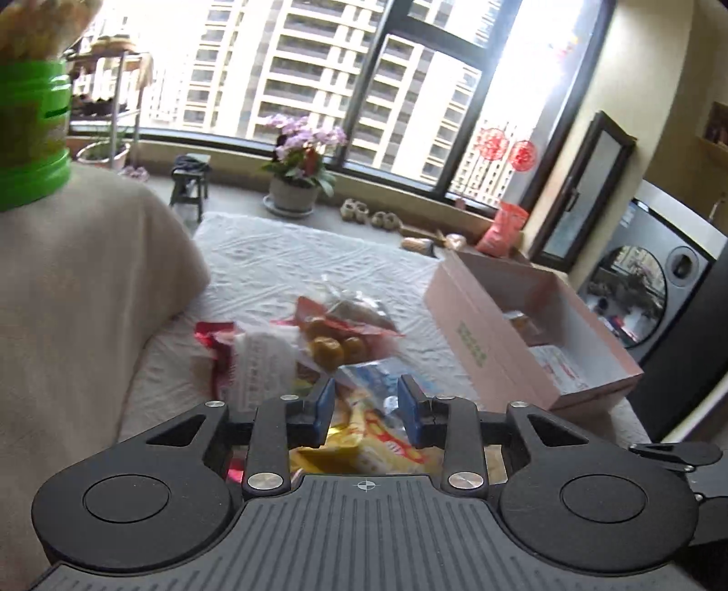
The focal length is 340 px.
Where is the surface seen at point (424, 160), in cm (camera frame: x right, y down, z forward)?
(38.4, -90.4, 206.3)

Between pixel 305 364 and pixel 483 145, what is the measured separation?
7.262ft

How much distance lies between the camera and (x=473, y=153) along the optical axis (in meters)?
2.025

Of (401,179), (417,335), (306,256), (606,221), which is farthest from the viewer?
(401,179)

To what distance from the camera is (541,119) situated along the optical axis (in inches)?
76.31

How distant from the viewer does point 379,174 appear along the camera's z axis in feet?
6.618

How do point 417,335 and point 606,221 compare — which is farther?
point 606,221

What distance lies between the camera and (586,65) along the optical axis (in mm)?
1531

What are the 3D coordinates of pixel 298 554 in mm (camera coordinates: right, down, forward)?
(-10, 40, 42)

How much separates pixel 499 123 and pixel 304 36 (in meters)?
1.355

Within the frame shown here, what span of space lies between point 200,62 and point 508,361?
2208 millimetres

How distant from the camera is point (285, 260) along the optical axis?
35.7 centimetres

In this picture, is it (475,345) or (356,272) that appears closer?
(475,345)

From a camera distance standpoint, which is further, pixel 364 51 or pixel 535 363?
pixel 364 51

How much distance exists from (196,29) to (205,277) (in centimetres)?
210.6

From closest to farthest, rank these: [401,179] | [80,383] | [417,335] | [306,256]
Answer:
[80,383] < [417,335] < [306,256] < [401,179]

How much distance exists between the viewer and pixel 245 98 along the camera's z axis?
170.1 cm

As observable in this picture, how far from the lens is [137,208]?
15.6cm

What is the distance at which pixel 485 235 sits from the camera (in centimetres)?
222.7

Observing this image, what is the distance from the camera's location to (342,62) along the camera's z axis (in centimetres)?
165.2

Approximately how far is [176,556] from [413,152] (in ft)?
7.370

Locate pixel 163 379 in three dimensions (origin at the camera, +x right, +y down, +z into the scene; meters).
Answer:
(-0.135, 0.054, 0.195)

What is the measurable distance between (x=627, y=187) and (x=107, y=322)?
2104 mm
